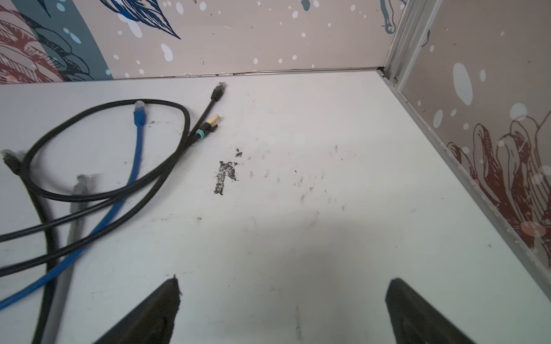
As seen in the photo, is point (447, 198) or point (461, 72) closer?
point (447, 198)

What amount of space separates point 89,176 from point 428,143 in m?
0.43

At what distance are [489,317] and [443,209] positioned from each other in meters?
0.10

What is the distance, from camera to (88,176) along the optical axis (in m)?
0.26

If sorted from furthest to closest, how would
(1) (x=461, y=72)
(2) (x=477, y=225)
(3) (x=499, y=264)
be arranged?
(1) (x=461, y=72) → (2) (x=477, y=225) → (3) (x=499, y=264)

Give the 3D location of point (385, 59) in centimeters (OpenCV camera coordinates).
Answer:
(23.5, -22.5, 43.9)

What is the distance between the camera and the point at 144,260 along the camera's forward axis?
0.647 feet

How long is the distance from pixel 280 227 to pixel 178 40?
1.225ft

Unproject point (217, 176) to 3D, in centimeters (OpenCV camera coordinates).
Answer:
(-6.8, 0.5, 25.4)

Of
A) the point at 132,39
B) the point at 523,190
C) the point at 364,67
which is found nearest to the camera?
the point at 523,190

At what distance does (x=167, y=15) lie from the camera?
0.36 metres

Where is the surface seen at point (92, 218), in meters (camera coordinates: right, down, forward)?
(-0.185, 0.044, 0.223)

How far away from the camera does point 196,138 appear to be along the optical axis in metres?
0.28

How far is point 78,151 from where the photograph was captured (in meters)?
0.28

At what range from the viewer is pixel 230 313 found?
173 millimetres

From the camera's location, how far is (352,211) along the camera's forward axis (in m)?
0.23

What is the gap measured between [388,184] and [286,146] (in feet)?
0.44

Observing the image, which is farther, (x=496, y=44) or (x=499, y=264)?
(x=496, y=44)

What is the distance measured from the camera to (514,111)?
24.7 centimetres

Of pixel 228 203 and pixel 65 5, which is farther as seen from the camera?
pixel 65 5

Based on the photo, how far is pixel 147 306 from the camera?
0.256ft

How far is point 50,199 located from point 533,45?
55.4cm

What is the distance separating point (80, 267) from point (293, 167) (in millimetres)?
223
